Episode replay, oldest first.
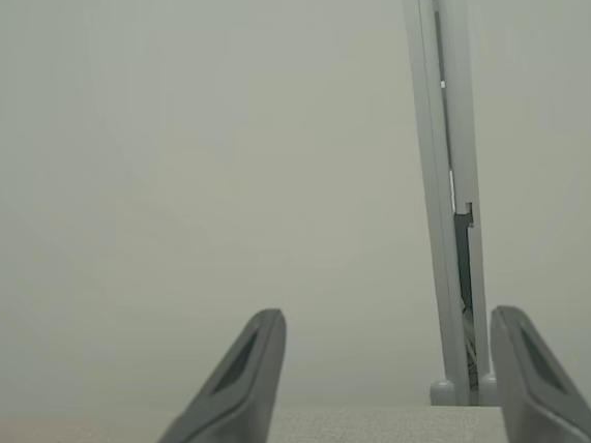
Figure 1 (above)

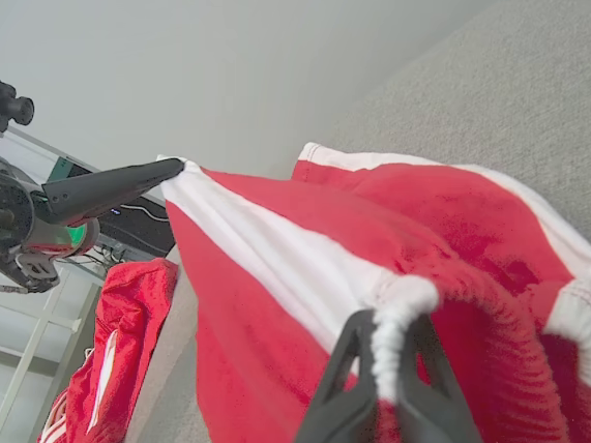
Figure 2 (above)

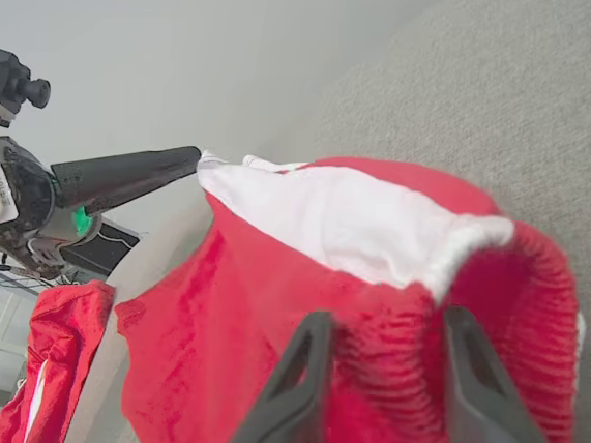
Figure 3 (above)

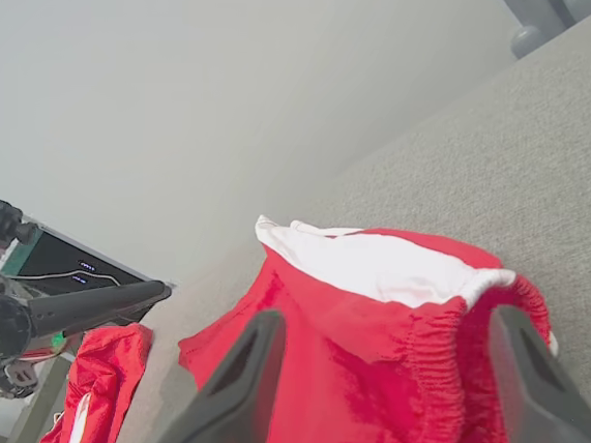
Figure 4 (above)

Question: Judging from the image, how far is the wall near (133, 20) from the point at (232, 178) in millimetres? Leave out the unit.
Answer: 290

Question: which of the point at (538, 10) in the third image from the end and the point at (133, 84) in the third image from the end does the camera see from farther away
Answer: point at (133, 84) in the third image from the end

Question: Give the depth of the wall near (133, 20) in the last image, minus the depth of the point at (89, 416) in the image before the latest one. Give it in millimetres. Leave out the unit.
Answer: 285

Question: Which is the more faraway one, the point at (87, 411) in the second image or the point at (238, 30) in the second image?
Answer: point at (238, 30) in the second image

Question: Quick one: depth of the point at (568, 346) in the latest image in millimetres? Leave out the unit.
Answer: 174

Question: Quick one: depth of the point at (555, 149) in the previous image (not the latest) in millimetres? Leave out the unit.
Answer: 163

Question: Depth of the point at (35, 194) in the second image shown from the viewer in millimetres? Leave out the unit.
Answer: 353

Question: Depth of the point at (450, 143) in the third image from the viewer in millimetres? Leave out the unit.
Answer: 215

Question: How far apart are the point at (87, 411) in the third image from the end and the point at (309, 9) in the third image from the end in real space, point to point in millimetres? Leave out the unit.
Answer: 519

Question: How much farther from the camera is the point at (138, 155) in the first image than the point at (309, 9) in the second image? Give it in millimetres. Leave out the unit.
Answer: 124

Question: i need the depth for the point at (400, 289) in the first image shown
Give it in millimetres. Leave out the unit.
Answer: 698

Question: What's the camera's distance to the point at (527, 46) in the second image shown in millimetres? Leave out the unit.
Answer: 266

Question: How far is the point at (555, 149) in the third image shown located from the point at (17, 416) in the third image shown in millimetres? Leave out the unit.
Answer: 553

